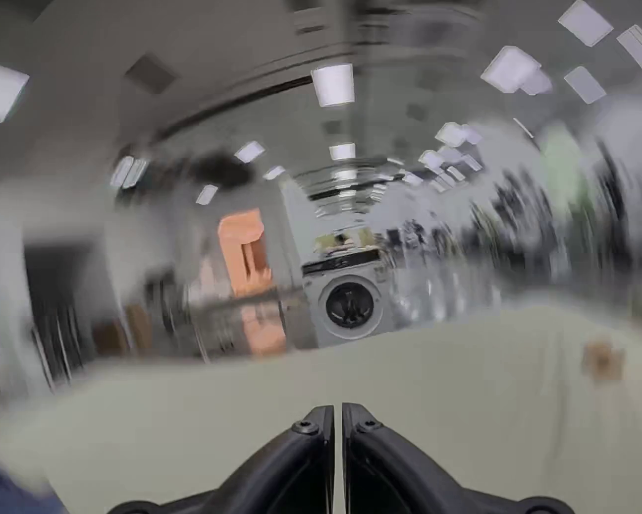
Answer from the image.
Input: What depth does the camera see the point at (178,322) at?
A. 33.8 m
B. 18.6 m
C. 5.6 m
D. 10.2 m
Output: C. 5.6 m
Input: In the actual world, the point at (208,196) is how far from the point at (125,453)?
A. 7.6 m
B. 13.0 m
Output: A. 7.6 m
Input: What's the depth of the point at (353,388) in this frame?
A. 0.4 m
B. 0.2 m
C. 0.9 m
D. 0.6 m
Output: D. 0.6 m
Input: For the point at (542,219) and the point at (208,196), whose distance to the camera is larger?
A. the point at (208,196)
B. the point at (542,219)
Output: A. the point at (208,196)
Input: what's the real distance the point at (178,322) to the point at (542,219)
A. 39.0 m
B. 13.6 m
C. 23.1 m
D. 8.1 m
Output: D. 8.1 m
